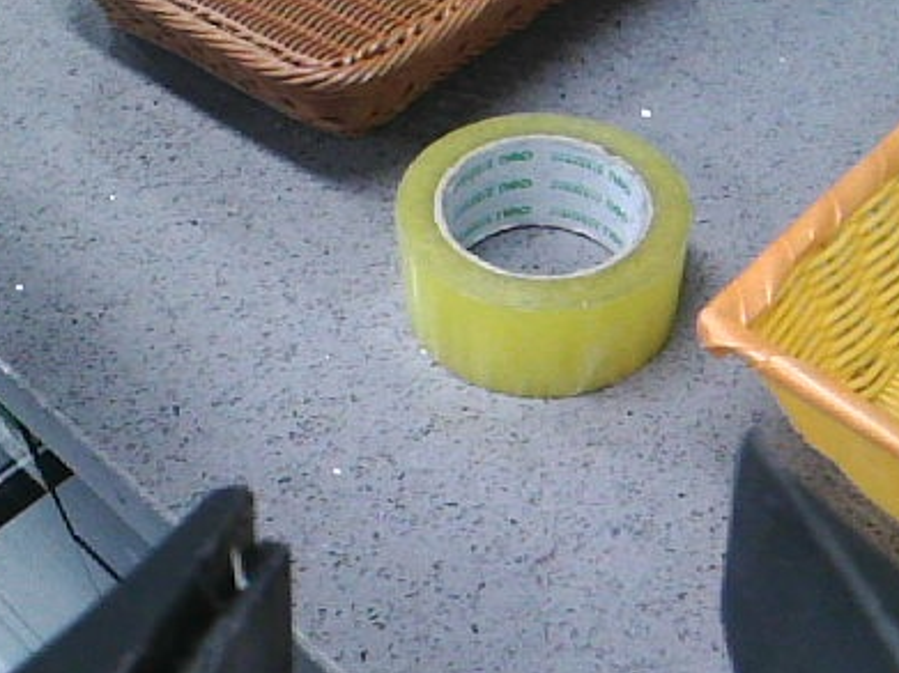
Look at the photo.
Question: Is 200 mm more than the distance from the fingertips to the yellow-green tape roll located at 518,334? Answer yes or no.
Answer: No

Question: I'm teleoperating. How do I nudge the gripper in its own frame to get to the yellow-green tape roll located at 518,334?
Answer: 9 mm to the right, 95 mm down, 262 mm forward

